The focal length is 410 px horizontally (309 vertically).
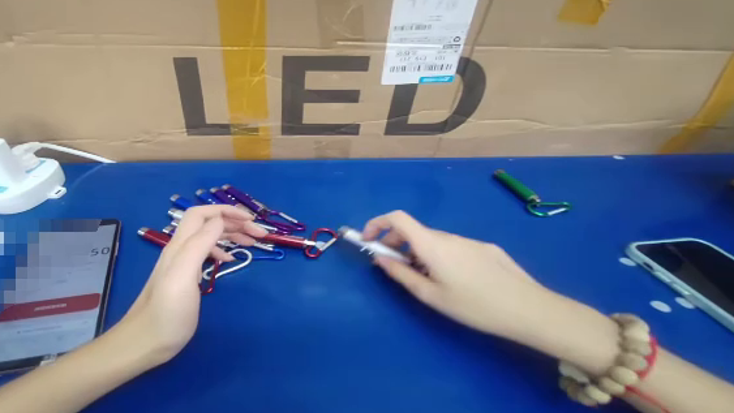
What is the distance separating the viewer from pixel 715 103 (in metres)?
0.55

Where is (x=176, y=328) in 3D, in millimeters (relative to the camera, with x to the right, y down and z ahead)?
(-102, 87, 215)

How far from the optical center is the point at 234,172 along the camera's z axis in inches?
19.31

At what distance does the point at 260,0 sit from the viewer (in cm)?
33.4

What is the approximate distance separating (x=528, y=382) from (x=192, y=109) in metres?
0.41

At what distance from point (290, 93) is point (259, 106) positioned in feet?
0.13

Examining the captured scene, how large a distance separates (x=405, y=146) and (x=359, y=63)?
0.493ft

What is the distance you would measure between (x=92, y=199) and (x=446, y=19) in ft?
1.55

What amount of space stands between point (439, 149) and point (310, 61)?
8.42 inches

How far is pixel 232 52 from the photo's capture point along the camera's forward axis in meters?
0.37

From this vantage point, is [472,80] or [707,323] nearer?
[707,323]

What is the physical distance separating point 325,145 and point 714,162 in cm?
47.7

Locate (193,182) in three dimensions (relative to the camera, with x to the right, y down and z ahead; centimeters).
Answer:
(-21.6, -3.9, 48.0)

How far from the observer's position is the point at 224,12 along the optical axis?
33.6 centimetres

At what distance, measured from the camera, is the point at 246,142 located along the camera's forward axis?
466mm

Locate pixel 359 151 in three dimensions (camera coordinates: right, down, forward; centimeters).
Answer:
(-1.1, -9.0, 50.6)

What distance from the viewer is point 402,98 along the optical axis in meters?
0.46

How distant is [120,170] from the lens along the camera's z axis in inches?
17.64

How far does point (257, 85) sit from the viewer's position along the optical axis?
1.328 ft
